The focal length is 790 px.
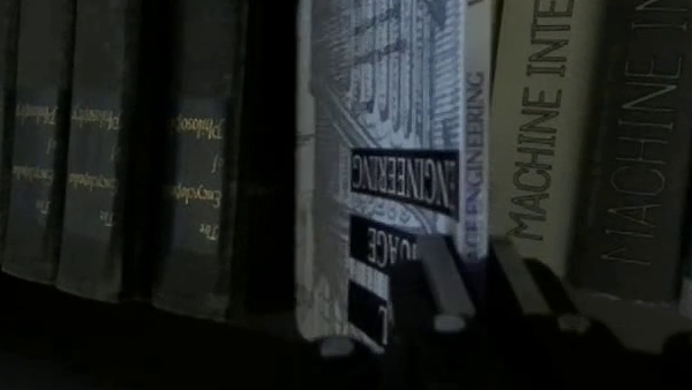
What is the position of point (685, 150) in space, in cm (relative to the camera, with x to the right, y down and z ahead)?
(11.9, -1.6, 28.1)

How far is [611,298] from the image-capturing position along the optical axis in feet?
0.970

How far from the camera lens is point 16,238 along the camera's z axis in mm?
366

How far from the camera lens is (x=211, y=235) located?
12.39 inches

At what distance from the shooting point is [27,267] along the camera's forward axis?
1.173ft

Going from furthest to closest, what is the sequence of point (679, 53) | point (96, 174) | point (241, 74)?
point (96, 174)
point (241, 74)
point (679, 53)

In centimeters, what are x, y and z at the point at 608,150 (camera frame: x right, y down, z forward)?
(9.7, -1.6, 29.6)

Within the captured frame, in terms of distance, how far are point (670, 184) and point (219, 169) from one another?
168 mm

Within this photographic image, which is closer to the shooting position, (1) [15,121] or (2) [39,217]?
(2) [39,217]

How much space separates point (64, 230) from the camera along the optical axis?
349 millimetres

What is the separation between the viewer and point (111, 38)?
328mm

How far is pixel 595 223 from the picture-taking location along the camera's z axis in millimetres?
299

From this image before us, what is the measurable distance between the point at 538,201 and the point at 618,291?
0.150 ft

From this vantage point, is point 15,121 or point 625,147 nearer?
point 625,147

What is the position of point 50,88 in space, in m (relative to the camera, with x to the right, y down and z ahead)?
(-0.135, -0.049, 0.354)

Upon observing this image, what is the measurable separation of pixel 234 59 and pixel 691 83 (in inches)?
6.59

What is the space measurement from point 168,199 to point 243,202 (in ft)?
0.123

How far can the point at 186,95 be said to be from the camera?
1.059 ft

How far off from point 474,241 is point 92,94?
229 millimetres

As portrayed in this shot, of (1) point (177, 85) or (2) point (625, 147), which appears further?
(1) point (177, 85)

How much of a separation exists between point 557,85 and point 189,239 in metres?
0.159

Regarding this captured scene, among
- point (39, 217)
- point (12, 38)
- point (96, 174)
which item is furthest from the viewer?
point (12, 38)

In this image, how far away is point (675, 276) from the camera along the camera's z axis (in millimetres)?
284
